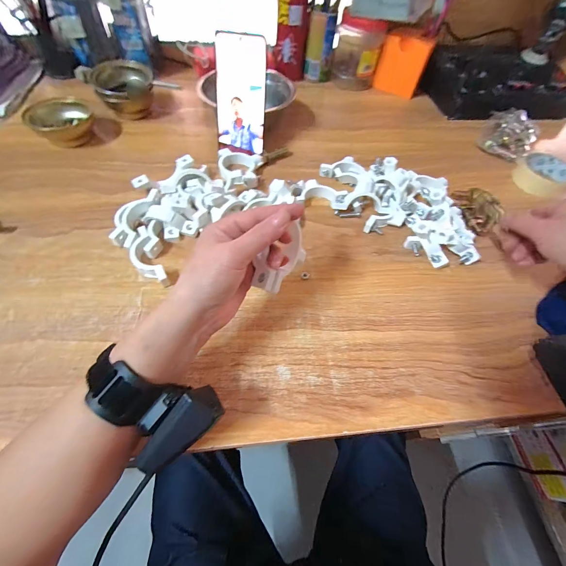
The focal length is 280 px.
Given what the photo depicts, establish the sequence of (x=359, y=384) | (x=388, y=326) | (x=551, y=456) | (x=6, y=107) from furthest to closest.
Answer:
1. (x=551, y=456)
2. (x=6, y=107)
3. (x=388, y=326)
4. (x=359, y=384)

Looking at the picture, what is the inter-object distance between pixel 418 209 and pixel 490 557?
41.36 inches

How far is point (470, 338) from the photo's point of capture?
0.32 metres

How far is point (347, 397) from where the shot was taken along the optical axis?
0.916 feet

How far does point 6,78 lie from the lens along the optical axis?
1.762 feet

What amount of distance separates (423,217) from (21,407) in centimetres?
52.2

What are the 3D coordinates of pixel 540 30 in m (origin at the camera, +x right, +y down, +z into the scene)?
(0.580, -0.569, 0.635)

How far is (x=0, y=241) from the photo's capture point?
0.36 meters

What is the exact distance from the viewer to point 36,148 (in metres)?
0.47

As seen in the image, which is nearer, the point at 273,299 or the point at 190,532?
the point at 273,299

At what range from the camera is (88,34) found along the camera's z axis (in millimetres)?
545

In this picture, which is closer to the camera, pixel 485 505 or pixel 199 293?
pixel 199 293

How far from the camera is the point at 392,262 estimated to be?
1.235 feet

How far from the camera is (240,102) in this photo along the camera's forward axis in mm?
437

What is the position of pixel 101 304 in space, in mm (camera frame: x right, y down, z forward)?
(-205, 24, 319)

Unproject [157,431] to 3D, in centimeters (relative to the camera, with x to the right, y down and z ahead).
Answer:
(-9.3, 11.0, 20.8)

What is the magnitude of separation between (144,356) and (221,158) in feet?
1.15

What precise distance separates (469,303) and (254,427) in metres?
0.29

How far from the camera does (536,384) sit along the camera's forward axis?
28.8 centimetres

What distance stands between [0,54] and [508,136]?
0.99 metres

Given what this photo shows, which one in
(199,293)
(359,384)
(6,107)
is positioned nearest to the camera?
(199,293)

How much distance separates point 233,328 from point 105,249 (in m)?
0.20
